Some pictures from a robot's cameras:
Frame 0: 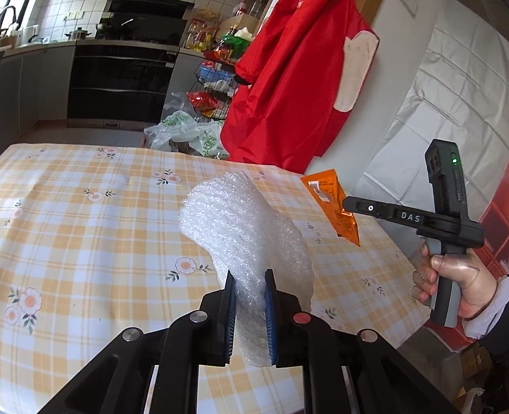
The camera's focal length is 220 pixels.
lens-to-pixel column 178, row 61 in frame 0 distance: 1.426 m.
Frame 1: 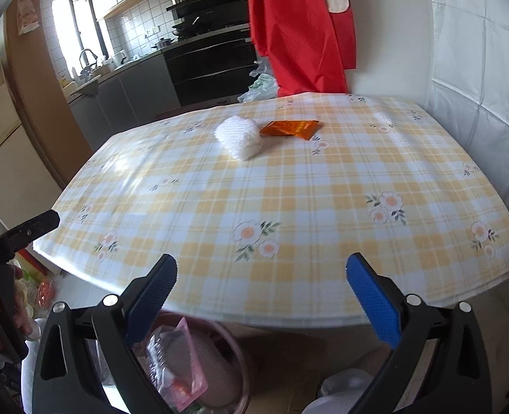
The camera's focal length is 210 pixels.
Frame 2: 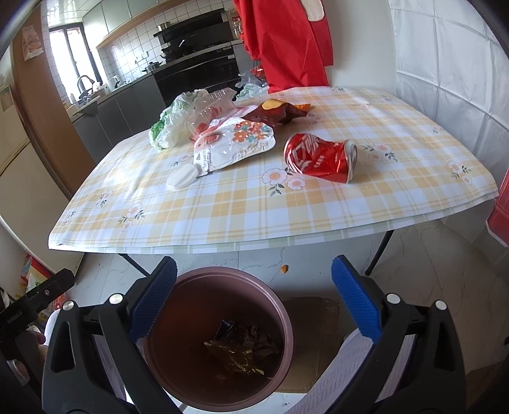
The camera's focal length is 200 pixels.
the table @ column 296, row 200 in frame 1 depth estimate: 0.306 m.
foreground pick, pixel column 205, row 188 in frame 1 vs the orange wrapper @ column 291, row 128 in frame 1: Pixel column 205, row 188 in frame 1.
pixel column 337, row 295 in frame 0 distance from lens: 0.370 m.
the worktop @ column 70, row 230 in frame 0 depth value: 0.255 m.
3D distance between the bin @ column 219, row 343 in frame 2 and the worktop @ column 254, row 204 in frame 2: 0.364 m.
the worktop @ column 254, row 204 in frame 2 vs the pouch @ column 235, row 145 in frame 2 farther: The pouch.
